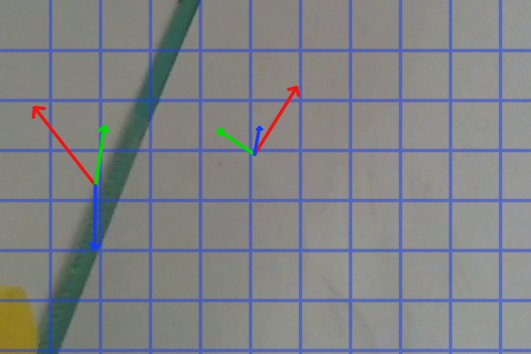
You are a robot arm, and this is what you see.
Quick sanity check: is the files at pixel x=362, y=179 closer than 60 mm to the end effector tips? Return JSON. {"value": false}
